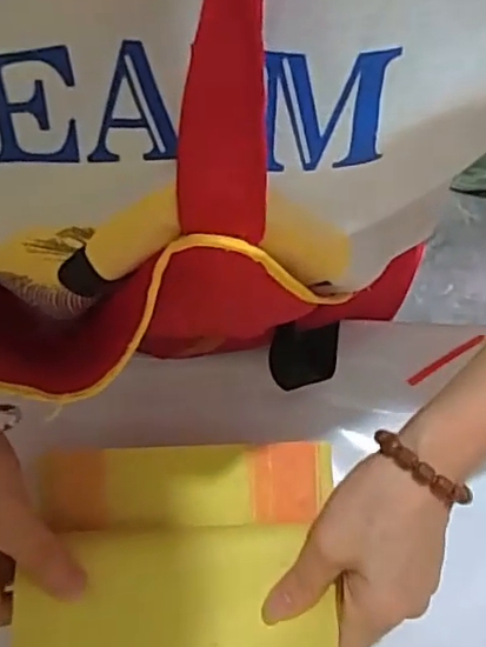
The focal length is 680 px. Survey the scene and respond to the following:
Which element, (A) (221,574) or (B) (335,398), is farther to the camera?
(B) (335,398)

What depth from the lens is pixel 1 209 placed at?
0.20m

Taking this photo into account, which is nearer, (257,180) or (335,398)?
(257,180)

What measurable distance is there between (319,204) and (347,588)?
18.3 centimetres

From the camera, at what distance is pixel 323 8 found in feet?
0.52

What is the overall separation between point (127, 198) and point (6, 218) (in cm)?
3.6

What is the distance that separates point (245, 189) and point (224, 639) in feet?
0.77

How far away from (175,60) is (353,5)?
0.143 feet

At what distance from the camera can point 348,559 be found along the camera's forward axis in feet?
0.94

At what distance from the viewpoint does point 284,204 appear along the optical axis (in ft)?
0.62

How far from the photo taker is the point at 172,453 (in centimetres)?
37.2

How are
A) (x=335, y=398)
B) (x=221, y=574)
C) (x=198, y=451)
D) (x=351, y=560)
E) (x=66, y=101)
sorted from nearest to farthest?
(x=66, y=101) → (x=351, y=560) → (x=221, y=574) → (x=198, y=451) → (x=335, y=398)

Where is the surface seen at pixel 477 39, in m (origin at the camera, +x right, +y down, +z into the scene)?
(0.059, -0.070, 0.176)

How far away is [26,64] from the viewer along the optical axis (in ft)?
0.56

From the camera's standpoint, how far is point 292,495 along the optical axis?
0.36 metres

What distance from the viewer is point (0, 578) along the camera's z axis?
1.058ft

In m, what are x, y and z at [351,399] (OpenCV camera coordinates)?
(0.070, 0.049, 0.430)

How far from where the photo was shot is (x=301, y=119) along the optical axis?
17.4cm

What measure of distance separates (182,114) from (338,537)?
19.4 centimetres

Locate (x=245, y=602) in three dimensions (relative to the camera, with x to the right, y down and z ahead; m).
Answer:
(0.001, 0.141, 0.327)

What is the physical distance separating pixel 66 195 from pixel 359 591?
0.673 feet

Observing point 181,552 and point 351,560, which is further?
point 181,552

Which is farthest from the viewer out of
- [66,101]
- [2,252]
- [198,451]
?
[198,451]
